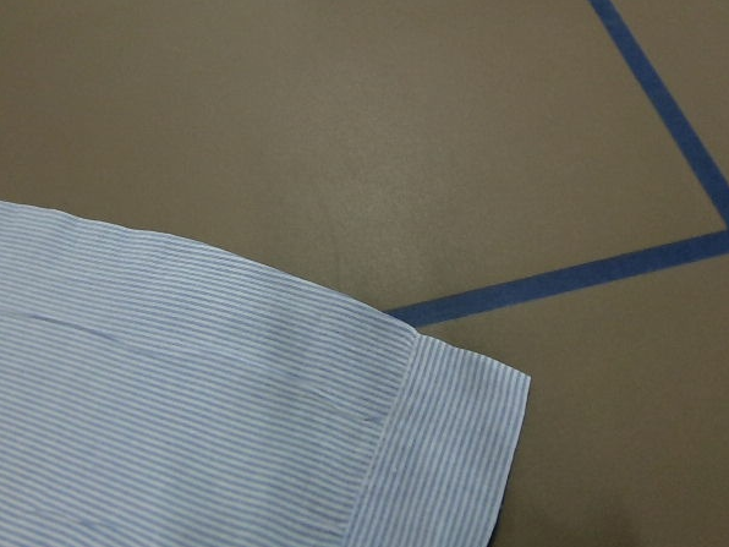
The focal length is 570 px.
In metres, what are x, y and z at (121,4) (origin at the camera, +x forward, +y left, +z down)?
(0.348, 0.150, -0.166)

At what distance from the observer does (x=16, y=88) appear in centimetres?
32.4

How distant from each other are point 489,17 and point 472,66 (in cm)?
3.7

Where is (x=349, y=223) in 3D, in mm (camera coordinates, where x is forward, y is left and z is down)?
(247, 7, -22)

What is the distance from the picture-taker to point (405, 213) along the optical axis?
0.803ft

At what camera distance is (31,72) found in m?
0.329

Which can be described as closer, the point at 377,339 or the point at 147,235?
the point at 377,339

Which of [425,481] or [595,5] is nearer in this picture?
[425,481]

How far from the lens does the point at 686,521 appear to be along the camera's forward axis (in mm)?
176

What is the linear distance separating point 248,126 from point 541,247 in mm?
154

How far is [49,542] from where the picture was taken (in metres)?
0.200

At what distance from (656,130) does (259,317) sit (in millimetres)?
189

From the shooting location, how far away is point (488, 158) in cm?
25.2

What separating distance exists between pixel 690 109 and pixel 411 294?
0.151 meters

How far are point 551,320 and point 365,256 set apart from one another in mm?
78

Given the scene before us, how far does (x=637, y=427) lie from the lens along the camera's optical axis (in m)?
0.191

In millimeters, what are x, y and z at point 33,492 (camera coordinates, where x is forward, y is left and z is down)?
(209, 122, 81)

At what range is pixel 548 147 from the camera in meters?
0.250

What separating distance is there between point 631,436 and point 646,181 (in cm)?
10.7

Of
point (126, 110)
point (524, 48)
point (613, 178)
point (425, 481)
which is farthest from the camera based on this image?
point (126, 110)

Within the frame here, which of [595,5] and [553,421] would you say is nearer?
[553,421]

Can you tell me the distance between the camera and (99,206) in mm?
272

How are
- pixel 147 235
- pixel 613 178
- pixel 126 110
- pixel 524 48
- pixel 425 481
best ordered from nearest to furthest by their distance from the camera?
pixel 425 481
pixel 613 178
pixel 147 235
pixel 524 48
pixel 126 110
